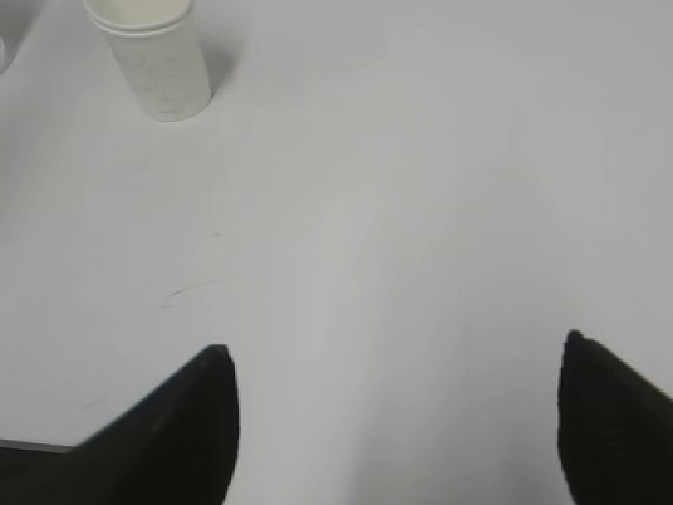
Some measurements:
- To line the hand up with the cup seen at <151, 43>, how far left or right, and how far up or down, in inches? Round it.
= left: 6, up: 1
